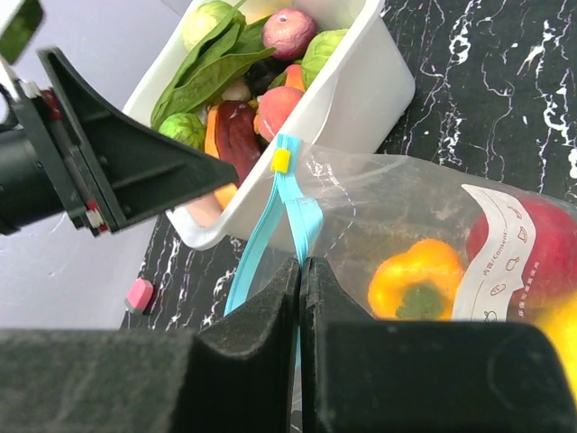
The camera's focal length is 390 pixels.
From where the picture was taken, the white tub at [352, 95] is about 38.4 centimeters away.
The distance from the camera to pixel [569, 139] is 32.3 centimeters.
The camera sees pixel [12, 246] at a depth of 65.4 centimeters.
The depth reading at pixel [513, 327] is 3.2 centimeters.
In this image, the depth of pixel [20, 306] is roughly 66.3 centimeters.
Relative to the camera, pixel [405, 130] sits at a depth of 45.0 centimeters.
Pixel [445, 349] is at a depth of 3.2 centimeters.
